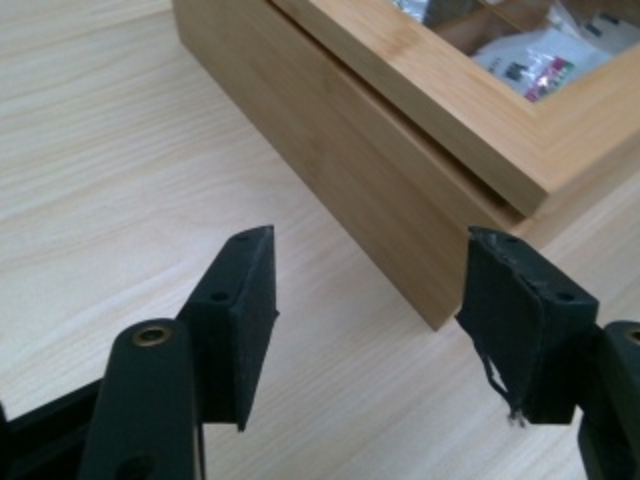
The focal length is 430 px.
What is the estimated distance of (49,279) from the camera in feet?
0.59

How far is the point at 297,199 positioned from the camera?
0.693 feet

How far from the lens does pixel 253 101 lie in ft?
0.72

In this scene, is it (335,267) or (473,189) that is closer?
(473,189)

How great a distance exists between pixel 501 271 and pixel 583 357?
2.0cm

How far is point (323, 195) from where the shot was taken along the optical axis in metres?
0.20

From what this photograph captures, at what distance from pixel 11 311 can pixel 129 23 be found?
194 mm

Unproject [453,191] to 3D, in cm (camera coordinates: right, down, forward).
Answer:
(4.0, -1.5, 12.9)

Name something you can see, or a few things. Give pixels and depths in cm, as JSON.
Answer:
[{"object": "tea box", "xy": [383, 151], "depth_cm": 14.8}]

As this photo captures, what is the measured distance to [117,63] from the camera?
0.830 ft

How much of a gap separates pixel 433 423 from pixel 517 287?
103 mm

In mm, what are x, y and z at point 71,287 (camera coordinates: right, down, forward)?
(-101, 19, 179)

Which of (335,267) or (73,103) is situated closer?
(335,267)

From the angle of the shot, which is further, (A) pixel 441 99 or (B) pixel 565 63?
(B) pixel 565 63

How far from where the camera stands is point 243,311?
75 mm

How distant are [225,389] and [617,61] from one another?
151 millimetres

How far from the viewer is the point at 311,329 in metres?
0.18

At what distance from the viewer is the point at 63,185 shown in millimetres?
205
